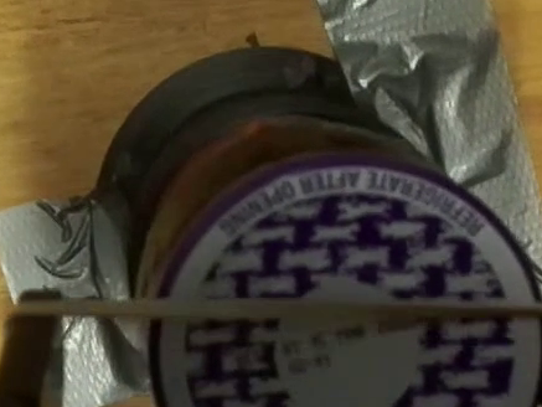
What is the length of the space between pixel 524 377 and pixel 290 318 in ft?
0.134

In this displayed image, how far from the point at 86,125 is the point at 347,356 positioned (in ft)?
0.476

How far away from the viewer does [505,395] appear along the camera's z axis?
0.163 metres

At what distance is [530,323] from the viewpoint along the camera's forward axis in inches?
6.38

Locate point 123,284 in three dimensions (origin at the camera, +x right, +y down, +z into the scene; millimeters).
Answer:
(-46, 26, 283)

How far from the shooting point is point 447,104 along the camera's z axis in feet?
0.941

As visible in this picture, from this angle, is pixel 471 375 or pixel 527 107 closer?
pixel 471 375

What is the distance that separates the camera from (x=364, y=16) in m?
0.280

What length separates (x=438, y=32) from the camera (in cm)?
28.4

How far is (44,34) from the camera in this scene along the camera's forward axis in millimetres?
270

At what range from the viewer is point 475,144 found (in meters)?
0.290

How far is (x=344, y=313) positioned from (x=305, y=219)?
17 mm

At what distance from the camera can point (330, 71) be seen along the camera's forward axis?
0.279m

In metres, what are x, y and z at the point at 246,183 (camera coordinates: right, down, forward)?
(-0.004, -0.003, 0.156)

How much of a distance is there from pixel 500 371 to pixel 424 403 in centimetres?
1.4

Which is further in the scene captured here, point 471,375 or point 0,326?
point 0,326

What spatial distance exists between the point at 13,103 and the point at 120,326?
78mm

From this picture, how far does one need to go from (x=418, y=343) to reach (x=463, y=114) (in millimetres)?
141

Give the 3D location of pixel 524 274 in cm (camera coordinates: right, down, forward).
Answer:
(4.2, 1.2, 16.2)

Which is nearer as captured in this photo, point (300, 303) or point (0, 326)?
point (300, 303)

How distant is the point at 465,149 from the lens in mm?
290
